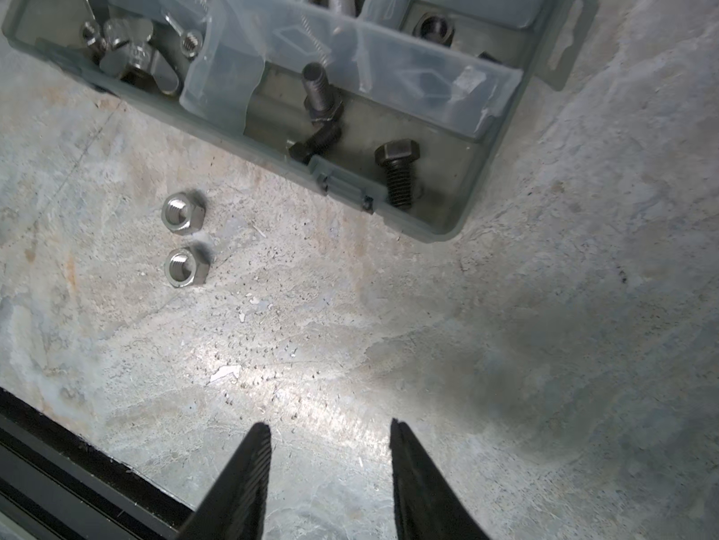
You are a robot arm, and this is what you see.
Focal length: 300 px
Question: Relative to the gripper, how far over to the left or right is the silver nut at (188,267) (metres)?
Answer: left by 0.089 metres

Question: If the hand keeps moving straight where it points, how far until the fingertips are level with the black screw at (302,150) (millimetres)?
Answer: about 126 millimetres

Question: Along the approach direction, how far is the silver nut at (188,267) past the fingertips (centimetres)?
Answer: about 11.7 centimetres

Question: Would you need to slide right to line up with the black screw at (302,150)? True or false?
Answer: false

